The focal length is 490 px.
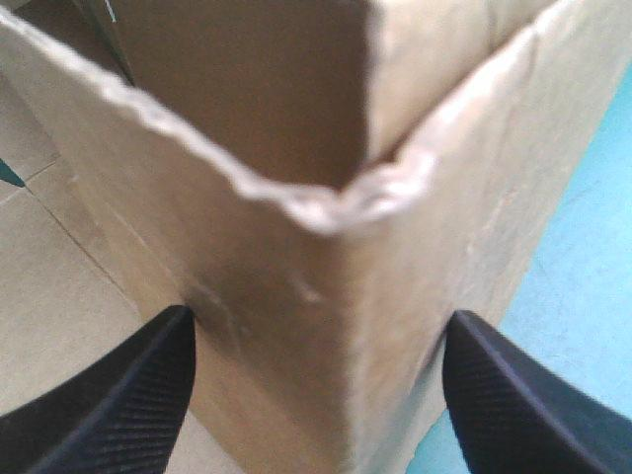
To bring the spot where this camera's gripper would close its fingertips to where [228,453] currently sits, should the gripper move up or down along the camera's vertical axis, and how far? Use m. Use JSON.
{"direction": "down", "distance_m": 0.068}

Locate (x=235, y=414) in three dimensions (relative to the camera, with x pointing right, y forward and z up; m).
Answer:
(-0.025, 0.153, -0.062)

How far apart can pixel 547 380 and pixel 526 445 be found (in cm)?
1.3

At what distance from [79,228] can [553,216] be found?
0.854 ft

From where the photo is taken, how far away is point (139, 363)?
90 mm

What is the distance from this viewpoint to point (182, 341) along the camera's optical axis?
10.9 cm

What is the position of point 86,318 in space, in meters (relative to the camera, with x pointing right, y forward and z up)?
(-0.116, 0.249, -0.053)

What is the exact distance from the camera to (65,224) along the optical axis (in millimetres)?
285

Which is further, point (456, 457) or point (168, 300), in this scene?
point (456, 457)

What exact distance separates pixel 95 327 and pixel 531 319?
211 millimetres

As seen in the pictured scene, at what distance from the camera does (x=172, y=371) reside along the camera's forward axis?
104 mm

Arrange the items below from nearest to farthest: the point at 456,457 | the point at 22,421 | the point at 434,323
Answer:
the point at 22,421
the point at 434,323
the point at 456,457

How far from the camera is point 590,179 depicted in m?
0.264

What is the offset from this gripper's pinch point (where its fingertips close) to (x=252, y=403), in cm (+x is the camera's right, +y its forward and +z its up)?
(-1.8, 0.8, -1.8)

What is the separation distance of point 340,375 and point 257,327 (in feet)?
0.063

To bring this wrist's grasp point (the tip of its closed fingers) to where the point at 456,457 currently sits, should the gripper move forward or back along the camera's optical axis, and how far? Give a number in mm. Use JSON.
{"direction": "forward", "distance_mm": 78}

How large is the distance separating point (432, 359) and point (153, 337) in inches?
2.82

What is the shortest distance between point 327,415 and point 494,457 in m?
0.032

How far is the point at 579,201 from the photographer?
0.843 feet

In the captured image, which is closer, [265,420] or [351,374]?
[351,374]

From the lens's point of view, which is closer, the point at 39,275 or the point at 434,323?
the point at 434,323

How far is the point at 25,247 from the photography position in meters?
0.281

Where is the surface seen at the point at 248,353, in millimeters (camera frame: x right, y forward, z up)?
(-14, 106, -30)

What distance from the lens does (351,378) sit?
0.271 feet

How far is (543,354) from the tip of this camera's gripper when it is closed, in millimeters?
141

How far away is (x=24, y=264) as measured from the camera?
0.275 metres

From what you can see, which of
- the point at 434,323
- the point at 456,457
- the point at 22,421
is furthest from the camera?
the point at 456,457
